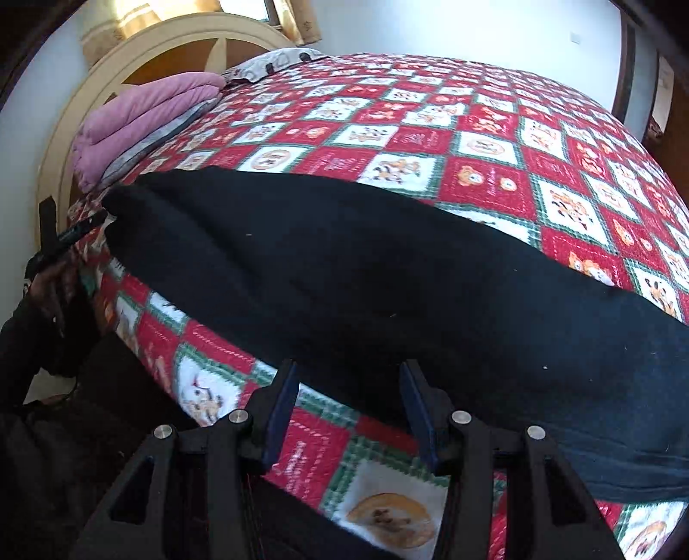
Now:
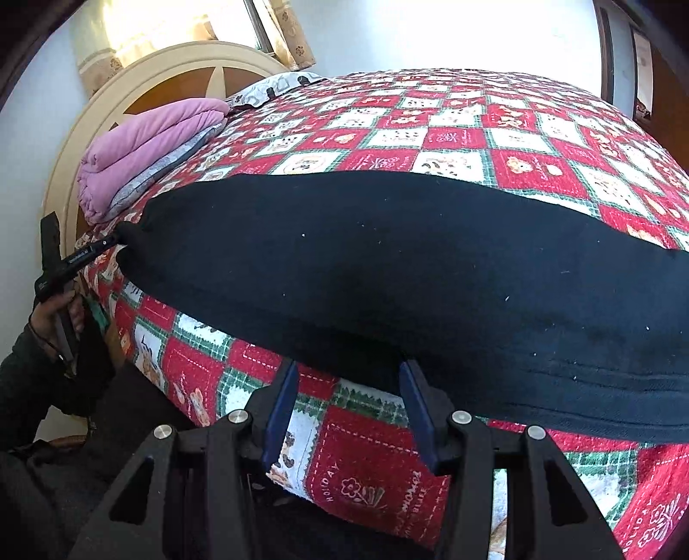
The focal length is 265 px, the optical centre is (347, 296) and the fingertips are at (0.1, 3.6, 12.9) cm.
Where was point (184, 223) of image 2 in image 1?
[161, 210]
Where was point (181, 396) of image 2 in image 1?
[150, 361]
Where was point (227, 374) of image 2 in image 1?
[181, 346]
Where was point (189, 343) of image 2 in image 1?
[157, 318]
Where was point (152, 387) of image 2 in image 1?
[129, 353]
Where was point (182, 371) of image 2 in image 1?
[152, 340]
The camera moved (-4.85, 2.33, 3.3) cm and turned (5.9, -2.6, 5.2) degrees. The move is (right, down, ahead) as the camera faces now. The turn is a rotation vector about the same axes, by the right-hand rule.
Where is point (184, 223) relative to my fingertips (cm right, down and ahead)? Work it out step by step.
Match in image 1: (161, 210)
Lens distortion: too large to triangulate
Depth ~ 26.6 cm
Right of the camera ~ -19.4 cm
Down from the camera ~ -8.8 cm
From the fingertips = (right, down, depth) - fingertips = (-19.4, -8.8, 26.6) - (0.1, 3.6, 12.9) = (-19.5, -12.4, 13.7) cm
Between the fingers? no
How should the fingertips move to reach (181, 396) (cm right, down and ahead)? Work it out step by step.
Match in image 1: (150, 361)
Lens distortion: too large to triangulate
Depth ~ 19.3 cm
Right of the camera ~ -14.9 cm
Down from the camera ~ 9.0 cm
From the fingertips = (right, down, depth) - fingertips = (-14.9, 9.0, 19.3) - (0.1, 3.6, 12.9) = (-15.0, 5.4, 6.4) cm
Between the fingers? no
